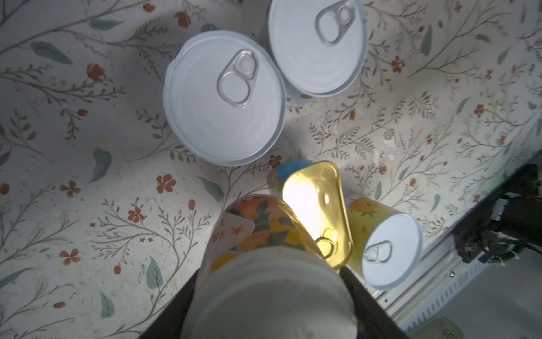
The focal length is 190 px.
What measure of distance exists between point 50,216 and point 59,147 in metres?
0.053

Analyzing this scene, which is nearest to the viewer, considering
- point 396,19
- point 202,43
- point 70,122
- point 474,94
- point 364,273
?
point 202,43

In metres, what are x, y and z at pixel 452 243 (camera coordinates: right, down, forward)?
(0.293, 0.112, 0.307)

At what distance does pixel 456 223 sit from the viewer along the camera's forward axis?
0.302 metres

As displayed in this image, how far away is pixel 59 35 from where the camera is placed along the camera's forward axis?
13.6cm

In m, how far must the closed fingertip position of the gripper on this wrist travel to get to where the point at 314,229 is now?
0.083

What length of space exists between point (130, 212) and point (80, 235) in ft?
0.132

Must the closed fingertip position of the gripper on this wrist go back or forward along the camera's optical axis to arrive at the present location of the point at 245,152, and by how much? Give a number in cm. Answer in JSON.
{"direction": "forward", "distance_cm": 3.4}

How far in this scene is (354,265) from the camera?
0.182 metres

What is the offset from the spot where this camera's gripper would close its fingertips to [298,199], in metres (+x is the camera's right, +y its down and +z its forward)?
(0.023, -0.028, 0.064)

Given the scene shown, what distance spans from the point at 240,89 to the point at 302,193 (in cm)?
8.8

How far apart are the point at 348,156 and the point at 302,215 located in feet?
0.334

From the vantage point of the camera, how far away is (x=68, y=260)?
0.522 ft

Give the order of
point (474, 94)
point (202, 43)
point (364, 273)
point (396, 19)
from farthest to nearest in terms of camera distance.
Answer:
point (474, 94)
point (396, 19)
point (364, 273)
point (202, 43)

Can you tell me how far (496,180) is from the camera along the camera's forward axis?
31.1cm

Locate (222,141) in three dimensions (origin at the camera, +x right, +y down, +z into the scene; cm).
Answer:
(-3.2, -1.7, 12.3)

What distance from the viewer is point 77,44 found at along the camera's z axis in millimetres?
139

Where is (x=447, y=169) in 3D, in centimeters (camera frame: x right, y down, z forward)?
(25.4, 0.0, 27.4)

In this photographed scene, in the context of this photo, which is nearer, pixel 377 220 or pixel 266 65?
pixel 266 65

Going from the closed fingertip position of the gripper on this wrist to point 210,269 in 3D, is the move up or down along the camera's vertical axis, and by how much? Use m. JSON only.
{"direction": "up", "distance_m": 0.017}

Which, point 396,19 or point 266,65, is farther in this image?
point 396,19

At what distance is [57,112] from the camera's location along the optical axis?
142mm

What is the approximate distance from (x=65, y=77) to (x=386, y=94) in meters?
0.299

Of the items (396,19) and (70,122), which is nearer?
(70,122)

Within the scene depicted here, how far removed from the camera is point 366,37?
0.456 feet

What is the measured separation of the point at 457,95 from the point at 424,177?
0.363ft

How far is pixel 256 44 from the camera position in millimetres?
118
